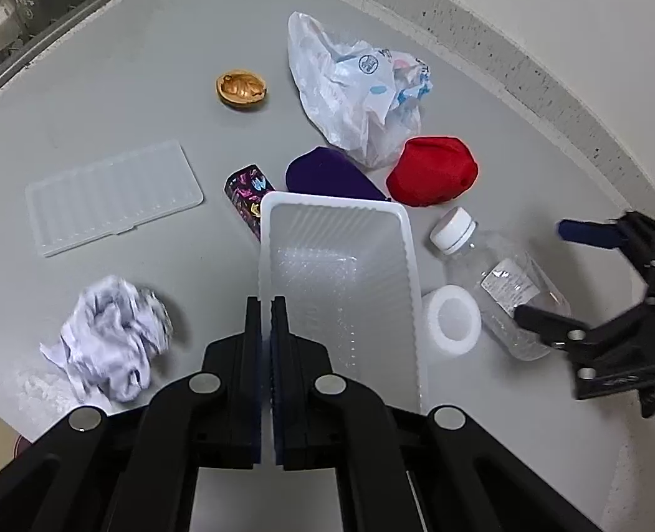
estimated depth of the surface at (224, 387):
7.8cm
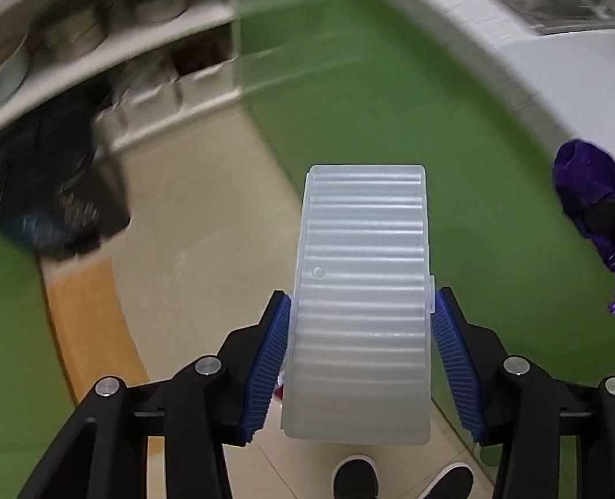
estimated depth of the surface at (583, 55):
25.2cm
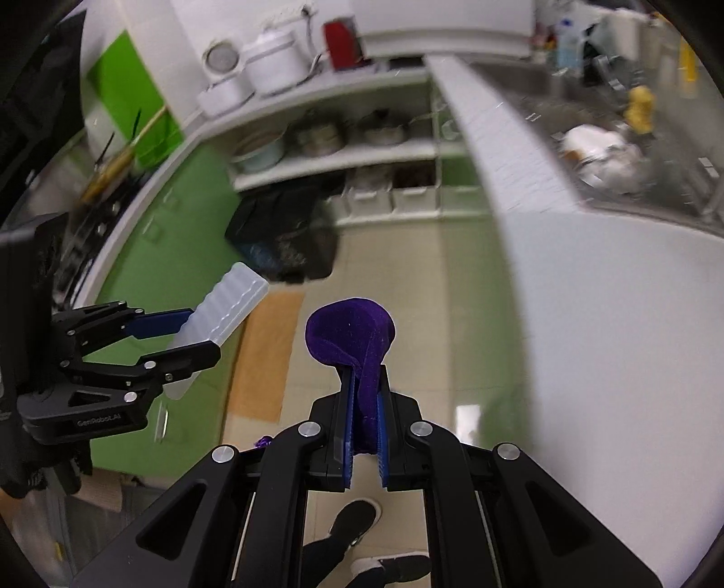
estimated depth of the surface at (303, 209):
101.5cm
